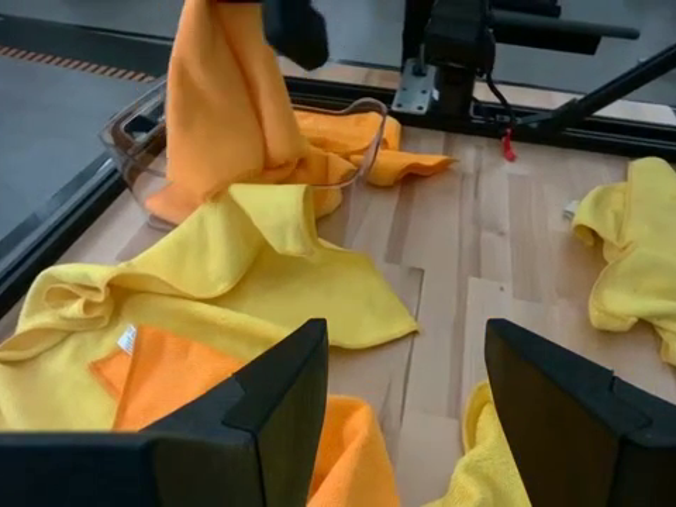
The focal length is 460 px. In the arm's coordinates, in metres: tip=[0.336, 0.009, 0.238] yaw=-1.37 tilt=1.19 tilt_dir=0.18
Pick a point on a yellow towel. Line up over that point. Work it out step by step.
Yellow towel: pixel (675, 282)
Going straight down, the gripper lands: below the image
Gap right in the image ≈ 0.280 m
Gap up in the image ≈ 0.224 m
Image right, in the arm's axes = (cos(yaw), sin(yaw)) = (cos(-1.37), sin(-1.37)) = (0.199, -0.980)
Image up, in the arm's axes = (-sin(yaw), cos(yaw)) = (0.980, 0.199)
Move = gap right × image right + gap up × image up = 0.280 × (0.199, -0.980) + 0.224 × (0.980, 0.199) = (0.275, -0.230) m
Target = tip + move = (0.336, 0.009) + (0.275, -0.230) = (0.611, -0.221) m
Length of the move = √(0.275² + (-0.230)²) = 0.359 m
Lined up before moving (within 0.02 m)? 0.359 ≥ 0.02, so no
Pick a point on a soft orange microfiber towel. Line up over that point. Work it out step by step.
Soft orange microfiber towel: pixel (155, 378)
Going straight down, the gripper lands: below the image
Gap right in the image ≈ -0.161 m
Gap up in the image ≈ 0.127 m
Image right, in the arm's axes = (cos(yaw), sin(yaw)) = (cos(-1.37), sin(-1.37)) = (0.199, -0.980)
Image up, in the arm's axes = (-sin(yaw), cos(yaw)) = (0.980, 0.199)
Move = gap right × image right + gap up × image up = -0.161 × (0.199, -0.980) + 0.127 × (0.980, 0.199) = (0.092, 0.183) m
Target = tip + move = (0.336, 0.009) + (0.092, 0.183) = (0.428, 0.192) m
Length of the move = √(0.092² + 0.183²) = 0.205 m
Lined up before moving (within 0.02 m)? 0.205 ≥ 0.02, so no
